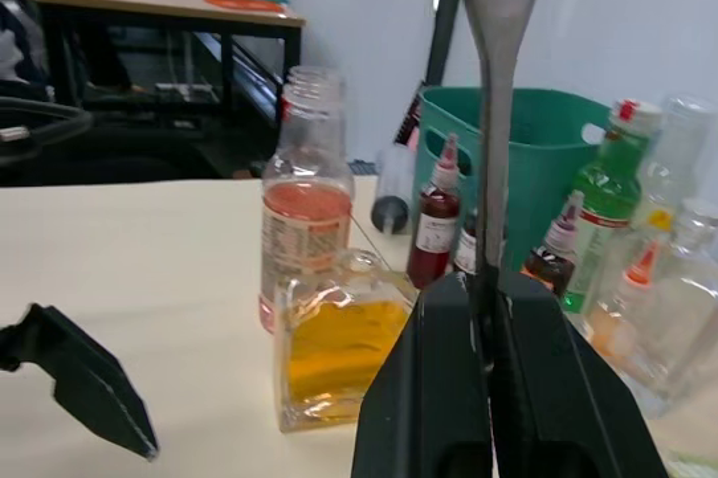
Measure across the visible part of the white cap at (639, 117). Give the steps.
True span ≈ 3.9 cm
Opposite edges: (611, 111), (660, 123)
Apparent span = √((660 − 611)² + (123 − 111)²) = 50 px
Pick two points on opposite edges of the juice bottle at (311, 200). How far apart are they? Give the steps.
True span ≈ 5.7 cm
Opposite edges: (263, 199), (351, 201)
Apparent span = √((351 − 263)² + (201 − 199)²) = 88 px
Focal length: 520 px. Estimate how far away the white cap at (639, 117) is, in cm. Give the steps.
Distance from the camera = focal length × true span ÷ apparent span = 520 × 3.9 ÷ 50 = 40.6 cm
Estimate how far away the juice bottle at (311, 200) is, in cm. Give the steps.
Distance from the camera = focal length × true span ÷ apparent span = 520 × 5.7 ÷ 88 = 33.7 cm
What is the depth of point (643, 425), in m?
0.063
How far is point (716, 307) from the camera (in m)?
0.362
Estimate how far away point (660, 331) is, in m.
0.362
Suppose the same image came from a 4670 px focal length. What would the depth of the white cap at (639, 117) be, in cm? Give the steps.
Distance from the camera = focal length × true span ÷ apparent span = 4670 × 3.9 ÷ 50 = 364.3 cm
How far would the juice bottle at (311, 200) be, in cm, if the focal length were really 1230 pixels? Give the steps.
Distance from the camera = focal length × true span ÷ apparent span = 1230 × 5.7 ÷ 88 = 79.7 cm
